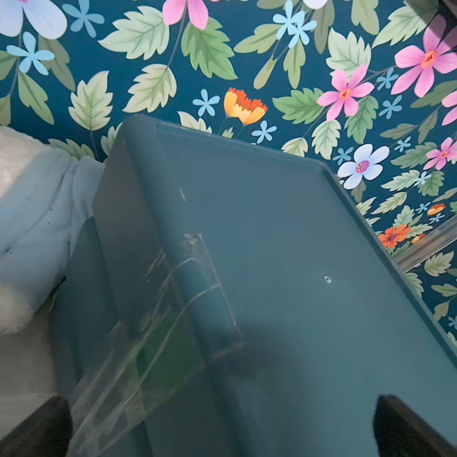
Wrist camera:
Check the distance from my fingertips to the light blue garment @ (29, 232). 234 millimetres
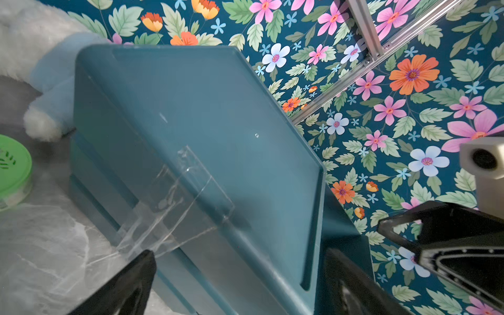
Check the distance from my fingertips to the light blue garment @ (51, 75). 316 millimetres
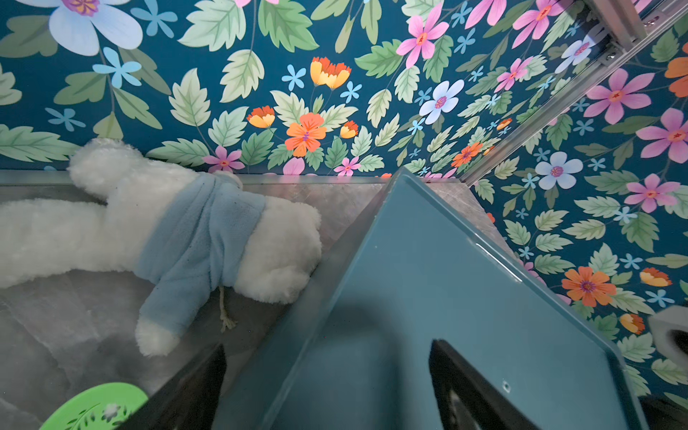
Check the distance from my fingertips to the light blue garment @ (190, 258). 187 millimetres
